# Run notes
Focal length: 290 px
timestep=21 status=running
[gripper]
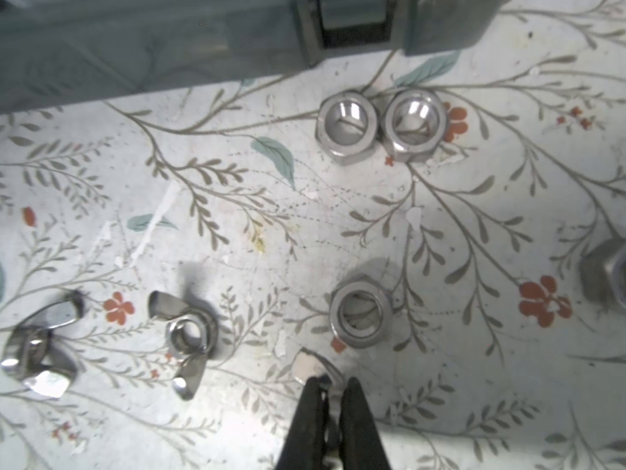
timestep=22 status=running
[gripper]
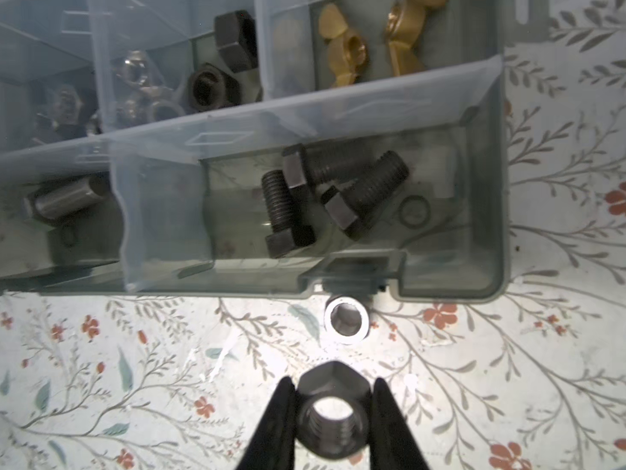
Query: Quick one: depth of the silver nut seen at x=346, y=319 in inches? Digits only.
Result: 6.2
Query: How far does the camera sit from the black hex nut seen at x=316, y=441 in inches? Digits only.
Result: 3.4
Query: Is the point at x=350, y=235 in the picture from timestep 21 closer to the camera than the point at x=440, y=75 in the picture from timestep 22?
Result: no
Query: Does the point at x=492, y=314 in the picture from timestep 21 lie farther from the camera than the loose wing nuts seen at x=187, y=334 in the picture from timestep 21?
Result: no
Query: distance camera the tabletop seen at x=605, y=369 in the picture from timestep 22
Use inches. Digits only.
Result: 4.8
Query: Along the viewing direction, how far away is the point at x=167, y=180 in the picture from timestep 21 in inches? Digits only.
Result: 5.4
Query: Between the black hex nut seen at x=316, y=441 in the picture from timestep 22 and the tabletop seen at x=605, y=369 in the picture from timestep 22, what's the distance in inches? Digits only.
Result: 5.4
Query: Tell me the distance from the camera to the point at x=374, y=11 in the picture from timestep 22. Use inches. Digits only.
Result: 5.3
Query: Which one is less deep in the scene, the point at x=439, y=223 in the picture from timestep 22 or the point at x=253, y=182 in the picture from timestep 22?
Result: point at x=439, y=223 in the picture from timestep 22
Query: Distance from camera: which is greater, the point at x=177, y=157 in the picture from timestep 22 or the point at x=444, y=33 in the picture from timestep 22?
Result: point at x=177, y=157 in the picture from timestep 22
